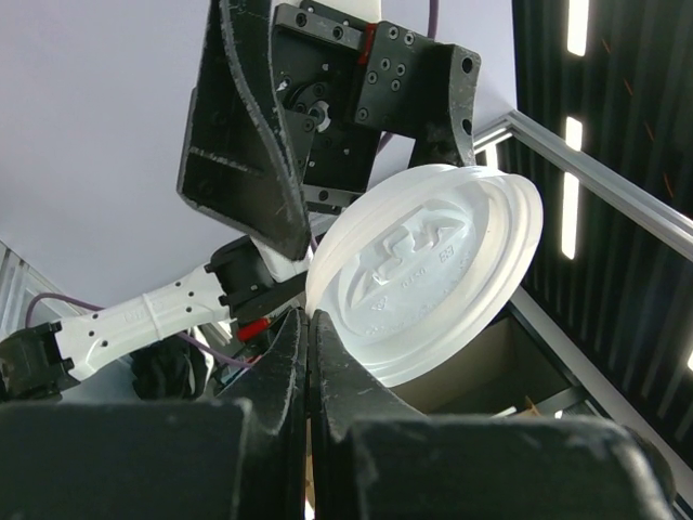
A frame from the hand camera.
distance from camera to point (539, 89)?
=> The distance between the lens and point (539, 89) is 3.62 meters.
Which one is closer up, point (641, 70) or point (597, 346)?
=> Of point (641, 70) and point (597, 346), the lower depth value goes to point (641, 70).
Point (591, 282): how much farther than point (403, 233)?
=> Behind point (403, 233), at a greater camera distance, sits point (591, 282), by 3.75 meters.
Along the viewing direction, how far away is point (466, 194)?
=> The camera sees point (466, 194) at a depth of 0.15 meters.
How far away does point (639, 319) sit from the point where this was shot?
=> The depth at point (639, 319) is 3.61 meters.
What distance is there between point (539, 89) and point (403, 233)?
=> distance from point (539, 89) to point (403, 233) is roughly 3.96 meters
How far does point (641, 70) sit from point (591, 282)?
=> Point (591, 282) and point (641, 70) sit about 1.65 meters from each other.
